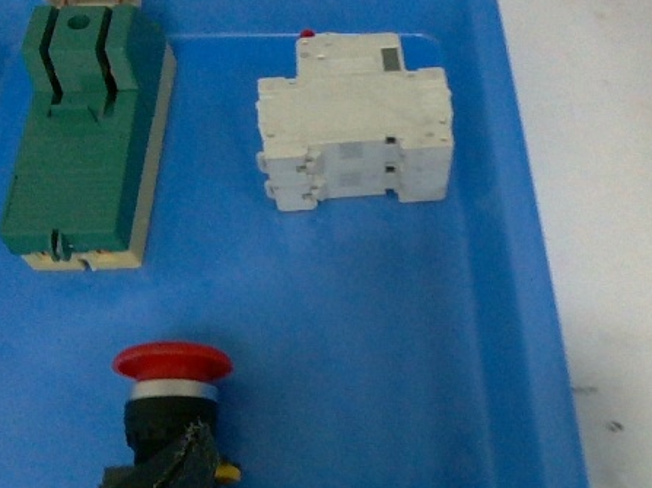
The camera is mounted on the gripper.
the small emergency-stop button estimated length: 1.4 inches.
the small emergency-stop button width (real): 0.5 inches.
